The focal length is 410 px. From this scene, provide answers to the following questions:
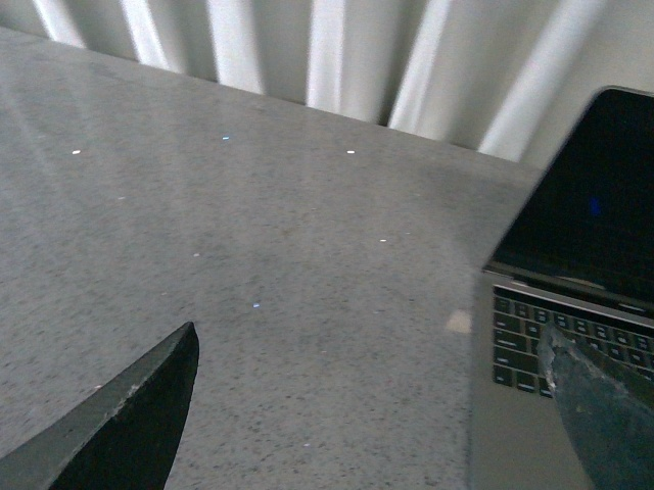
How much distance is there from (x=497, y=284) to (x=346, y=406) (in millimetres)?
200

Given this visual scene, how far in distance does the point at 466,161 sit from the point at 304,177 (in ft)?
0.74

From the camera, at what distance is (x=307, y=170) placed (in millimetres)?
503

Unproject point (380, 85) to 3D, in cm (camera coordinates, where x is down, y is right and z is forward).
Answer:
(-22.6, 7.3, 55.2)

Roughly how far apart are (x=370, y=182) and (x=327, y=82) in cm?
16.6

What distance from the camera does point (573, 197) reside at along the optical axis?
12.68 inches

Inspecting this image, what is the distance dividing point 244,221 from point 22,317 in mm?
212

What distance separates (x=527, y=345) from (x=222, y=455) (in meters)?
0.27

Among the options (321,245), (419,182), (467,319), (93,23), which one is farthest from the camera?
(93,23)

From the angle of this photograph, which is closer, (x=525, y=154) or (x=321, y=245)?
(x=321, y=245)

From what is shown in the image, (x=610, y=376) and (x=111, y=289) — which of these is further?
(x=111, y=289)

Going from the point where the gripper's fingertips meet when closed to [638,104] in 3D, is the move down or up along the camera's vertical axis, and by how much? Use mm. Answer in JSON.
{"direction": "up", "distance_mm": 116}

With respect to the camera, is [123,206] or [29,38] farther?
[29,38]

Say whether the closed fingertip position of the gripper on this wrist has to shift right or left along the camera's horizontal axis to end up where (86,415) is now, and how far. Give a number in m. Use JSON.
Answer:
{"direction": "left", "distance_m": 0.049}

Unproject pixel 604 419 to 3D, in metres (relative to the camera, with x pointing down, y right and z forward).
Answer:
(0.033, 0.054, 0.079)

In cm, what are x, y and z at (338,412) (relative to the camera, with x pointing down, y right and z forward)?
(12.3, 0.9, 31.0)

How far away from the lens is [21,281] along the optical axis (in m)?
0.36

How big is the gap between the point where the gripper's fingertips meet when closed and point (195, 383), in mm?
252

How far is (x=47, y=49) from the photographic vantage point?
634mm

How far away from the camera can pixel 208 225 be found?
16.81 inches

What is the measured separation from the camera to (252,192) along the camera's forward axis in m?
0.47

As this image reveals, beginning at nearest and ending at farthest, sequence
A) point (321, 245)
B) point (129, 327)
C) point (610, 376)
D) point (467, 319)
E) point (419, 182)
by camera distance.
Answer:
1. point (610, 376)
2. point (129, 327)
3. point (467, 319)
4. point (321, 245)
5. point (419, 182)

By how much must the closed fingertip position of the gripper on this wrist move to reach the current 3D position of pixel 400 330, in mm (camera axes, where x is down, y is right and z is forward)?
(50, 57, 265)

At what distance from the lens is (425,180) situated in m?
0.52

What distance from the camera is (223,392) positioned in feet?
1.02

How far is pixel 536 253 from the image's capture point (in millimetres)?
379

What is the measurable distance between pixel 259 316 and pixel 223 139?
0.28m
